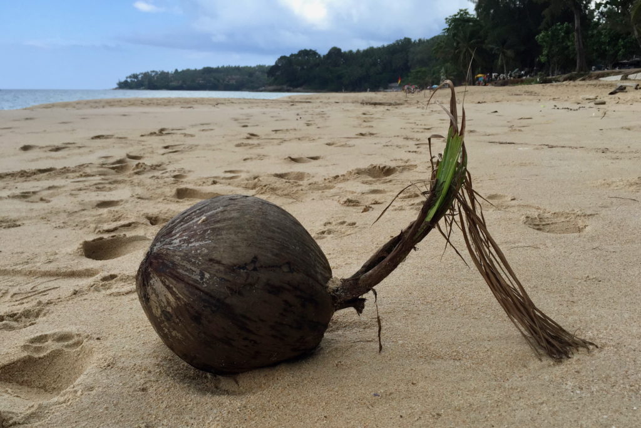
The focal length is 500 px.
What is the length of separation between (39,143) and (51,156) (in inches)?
46.0

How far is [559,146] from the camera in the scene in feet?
15.8

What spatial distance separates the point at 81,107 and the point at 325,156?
12981 millimetres

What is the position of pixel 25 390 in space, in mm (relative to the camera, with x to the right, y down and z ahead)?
(-898, 537, 1524)

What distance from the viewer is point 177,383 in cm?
148

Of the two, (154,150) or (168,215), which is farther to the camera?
(154,150)

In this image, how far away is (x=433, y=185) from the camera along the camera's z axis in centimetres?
130

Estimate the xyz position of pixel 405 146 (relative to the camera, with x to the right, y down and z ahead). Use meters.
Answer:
(0.92, -0.72, 5.41)

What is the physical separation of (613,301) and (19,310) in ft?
7.46

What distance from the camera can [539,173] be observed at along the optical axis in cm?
376

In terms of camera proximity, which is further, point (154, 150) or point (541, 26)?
point (541, 26)

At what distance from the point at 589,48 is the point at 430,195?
37381mm

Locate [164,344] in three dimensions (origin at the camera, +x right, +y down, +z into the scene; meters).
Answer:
(-0.52, 0.44, 1.69)

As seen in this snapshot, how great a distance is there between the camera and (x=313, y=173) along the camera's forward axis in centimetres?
432

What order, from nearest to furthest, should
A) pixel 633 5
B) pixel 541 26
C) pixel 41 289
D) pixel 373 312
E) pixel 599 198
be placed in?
pixel 373 312, pixel 41 289, pixel 599 198, pixel 633 5, pixel 541 26

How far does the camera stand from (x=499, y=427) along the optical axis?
3.88ft

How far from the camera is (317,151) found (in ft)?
17.7

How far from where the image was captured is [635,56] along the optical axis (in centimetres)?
3331

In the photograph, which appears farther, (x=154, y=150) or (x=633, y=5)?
(x=633, y=5)

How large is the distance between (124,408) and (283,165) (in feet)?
11.7

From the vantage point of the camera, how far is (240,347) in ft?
4.63

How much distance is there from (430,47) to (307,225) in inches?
2702

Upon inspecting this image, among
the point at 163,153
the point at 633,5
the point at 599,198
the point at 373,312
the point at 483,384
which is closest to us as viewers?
the point at 483,384
